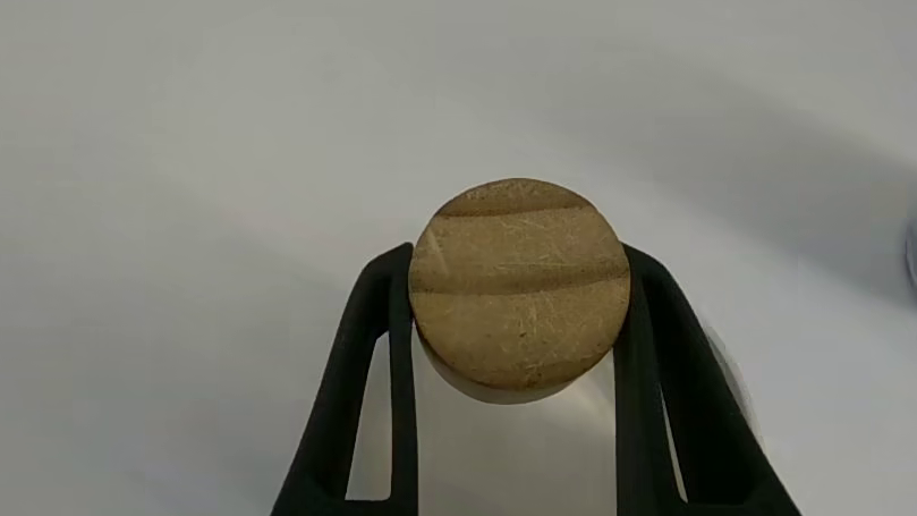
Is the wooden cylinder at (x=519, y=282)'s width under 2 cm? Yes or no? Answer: no
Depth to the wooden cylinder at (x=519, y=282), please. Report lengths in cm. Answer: 12.2 cm
